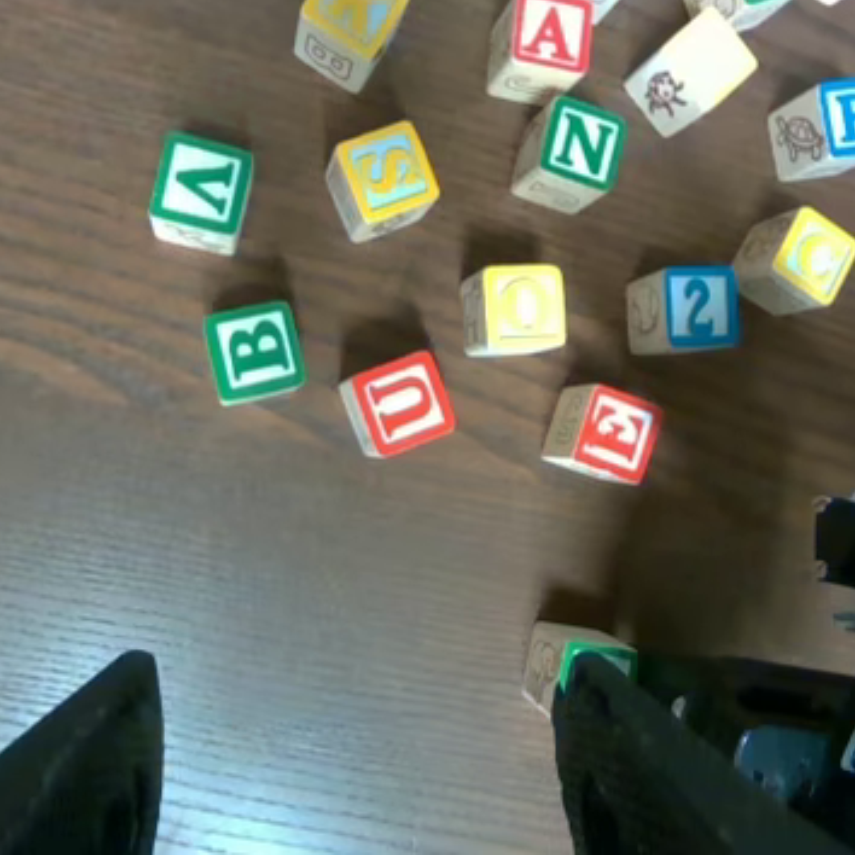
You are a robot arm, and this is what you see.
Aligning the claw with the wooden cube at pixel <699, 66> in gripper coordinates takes 13.1 centimetres to the right and 6.3 centimetres up.
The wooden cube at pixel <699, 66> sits 29.2 centimetres from the gripper's fingertips.
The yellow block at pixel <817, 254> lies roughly 29.2 centimetres from the fingertips.
